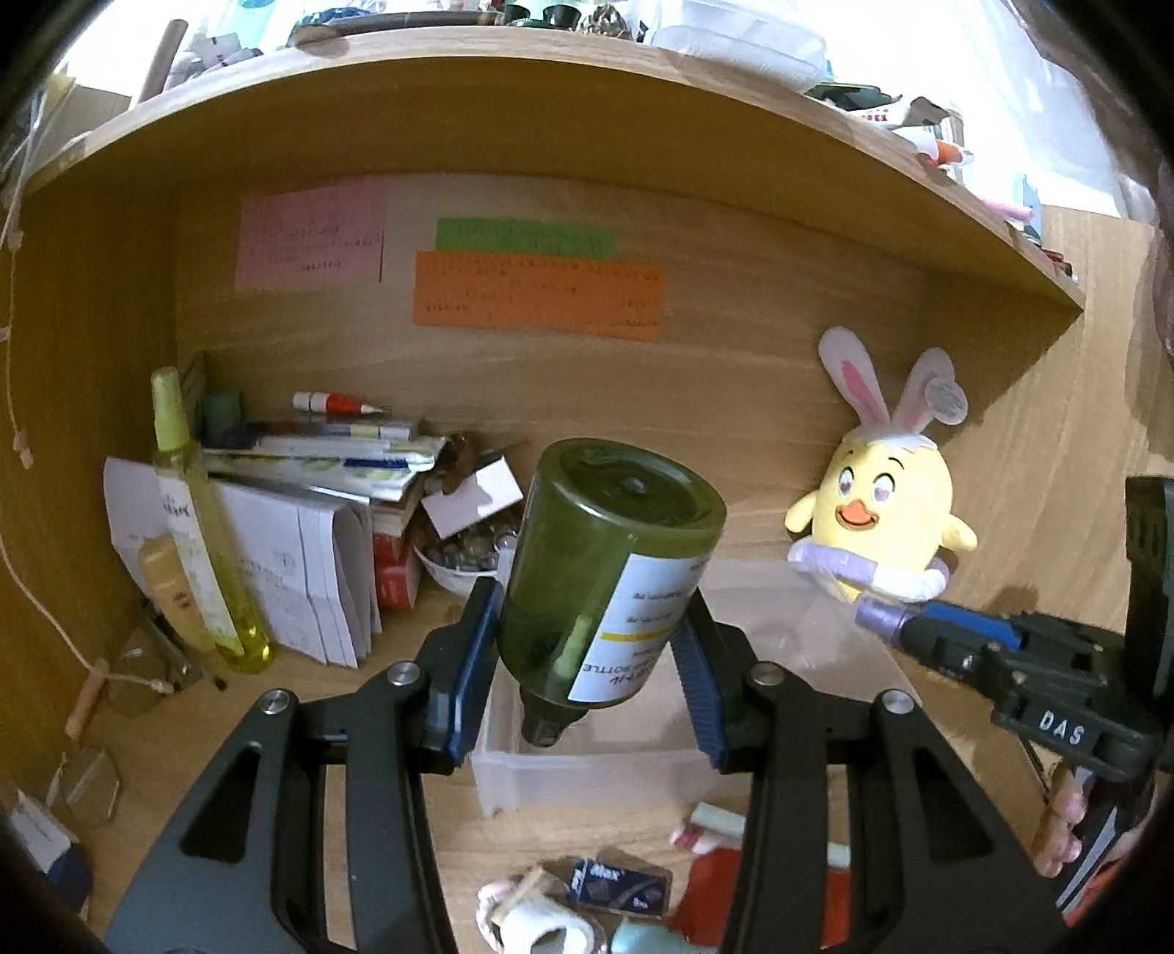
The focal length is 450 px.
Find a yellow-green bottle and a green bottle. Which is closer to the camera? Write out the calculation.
Yellow-green bottle: pixel (242, 630), depth ≈ 23.4 cm
Green bottle: pixel (621, 528), depth ≈ 7.8 cm
Comparison: 7.8 < 23.4
Closer: green bottle
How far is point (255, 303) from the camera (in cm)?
29.5
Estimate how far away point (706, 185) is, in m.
0.269
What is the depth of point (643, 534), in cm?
7.8
